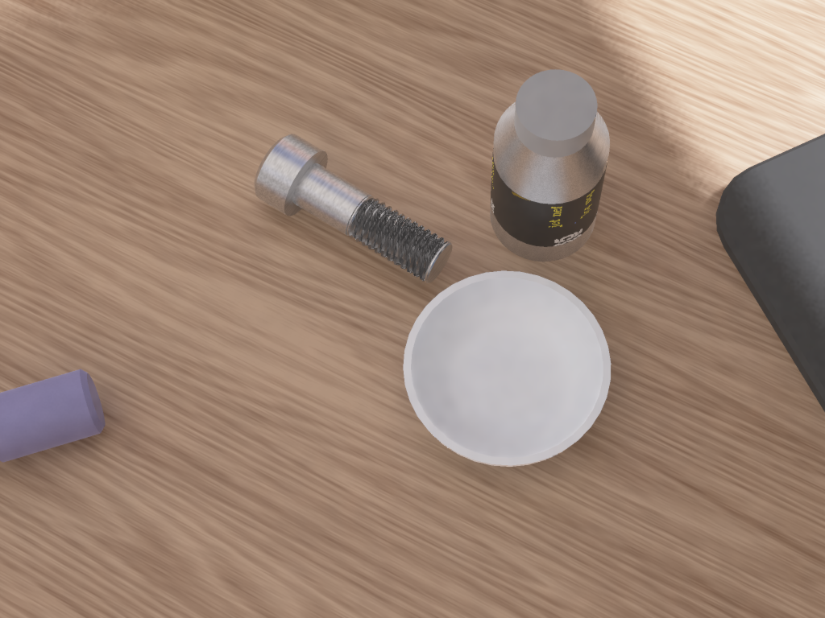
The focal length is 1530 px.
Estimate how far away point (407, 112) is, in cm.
66.6
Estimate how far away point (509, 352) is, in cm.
61.7
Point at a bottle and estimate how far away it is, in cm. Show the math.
Position in the image: (549, 167)
Edge pixels: (493, 161), (605, 169)
Apparent size = √((605 − 493)² + (169 − 161)²) = 112 px
Real size ≈ 4.3 cm
Depth = focal length × real size ÷ apparent size = 1530 × 4.3 ÷ 112 = 58.7 cm
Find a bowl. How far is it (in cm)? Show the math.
Position in the image: (507, 368)
Edge pixels: (435, 296), (578, 439)
Apparent size = √((578 − 435)² + (439 − 296)²) = 202 px
Real size ≈ 8.0 cm
Depth = focal length × real size ÷ apparent size = 1530 × 8.0 ÷ 202 = 60.6 cm
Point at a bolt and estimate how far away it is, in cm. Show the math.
Position in the image: (346, 207)
Edge pixels: (263, 158), (443, 266)
Apparent size = √((443 − 263)² + (266 − 158)²) = 210 px
Real size ≈ 8.6 cm
Depth = focal length × real size ÷ apparent size = 1530 × 8.6 ÷ 210 = 62.7 cm
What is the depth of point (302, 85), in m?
0.672
